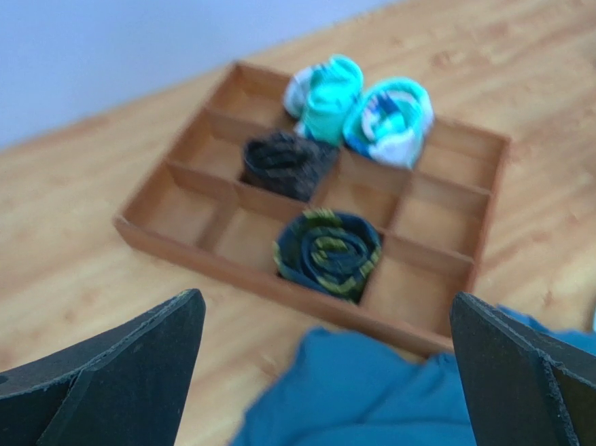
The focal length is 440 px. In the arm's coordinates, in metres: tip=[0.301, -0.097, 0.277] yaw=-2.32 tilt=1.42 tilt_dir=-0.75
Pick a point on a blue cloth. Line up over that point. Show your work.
Blue cloth: at (357, 425)
Spot straight below the gripper: (331, 427)
Gap right in the picture ≈ 0.021 m
Gap up in the picture ≈ 0.001 m
Picture right, in the arm's axes = (cos(yaw), sin(yaw)) = (cos(-2.32), sin(-2.32)) = (-0.681, -0.732)
Picture up, in the arm's axes = (-sin(yaw), cos(yaw)) = (0.732, -0.681)
Move = gap right * picture right + gap up * picture up = 0.021 * (-0.681, -0.732) + 0.001 * (0.732, -0.681) = (-0.014, -0.016) m
Goal = tip + move = (0.301, -0.097) + (-0.014, -0.016) = (0.287, -0.113) m
Distance to move = sqrt((-0.014)^2 + (-0.016)^2) = 0.021 m
Lined up already (within 0.02 m)? 0.021 >= 0.02, so no
